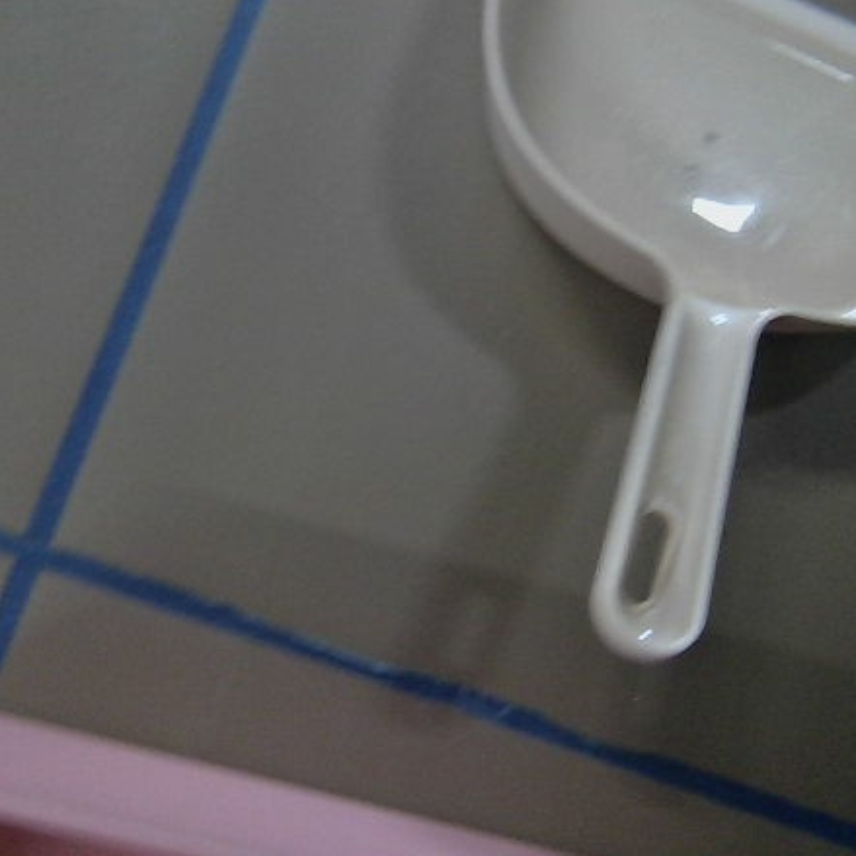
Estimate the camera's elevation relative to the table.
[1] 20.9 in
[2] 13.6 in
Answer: [2] 13.6 in
